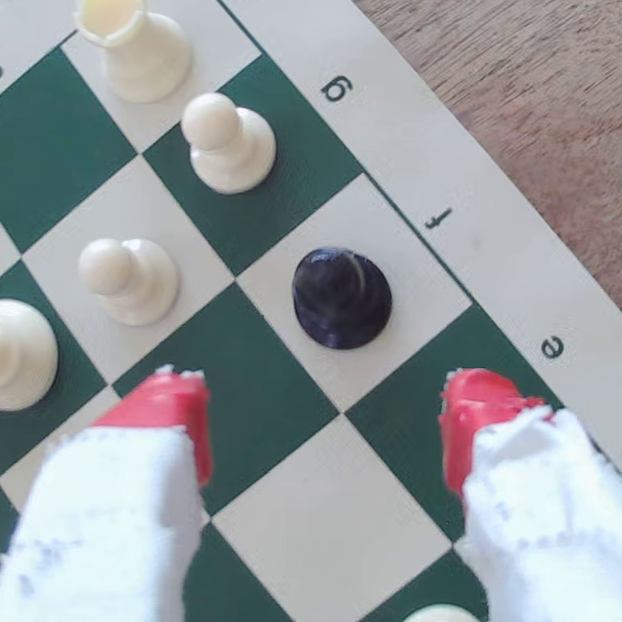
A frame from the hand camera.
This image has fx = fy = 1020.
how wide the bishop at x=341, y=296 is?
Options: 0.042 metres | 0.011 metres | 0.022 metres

0.022 metres

